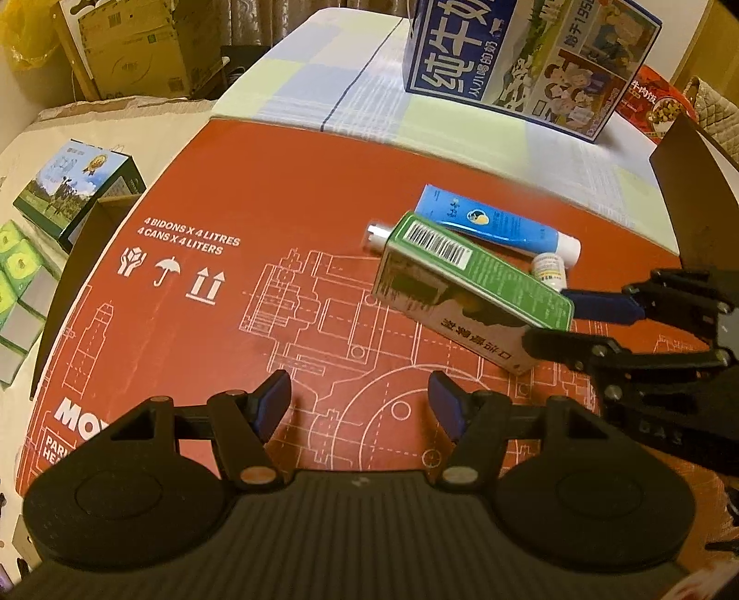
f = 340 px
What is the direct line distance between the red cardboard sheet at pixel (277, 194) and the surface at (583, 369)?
0.243 m
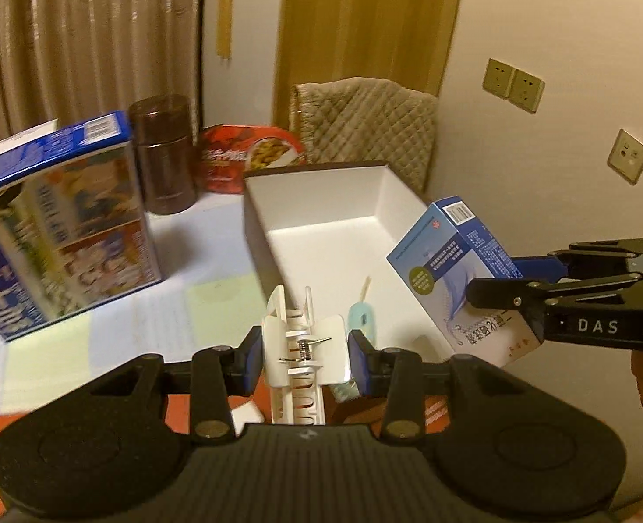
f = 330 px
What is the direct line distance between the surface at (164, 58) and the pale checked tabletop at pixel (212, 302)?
1.226 m
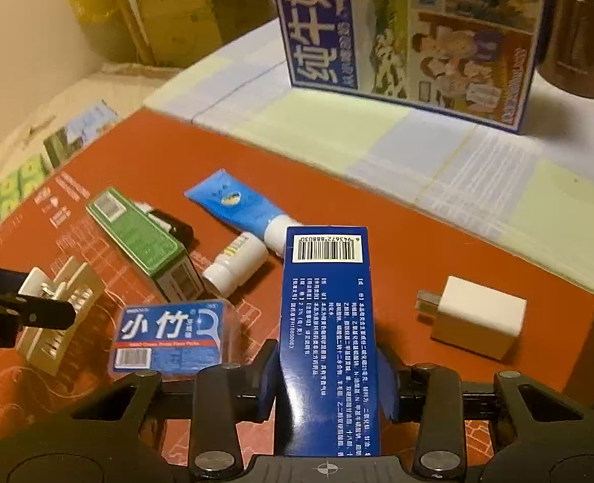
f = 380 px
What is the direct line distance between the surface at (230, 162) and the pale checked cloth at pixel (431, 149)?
0.198 m
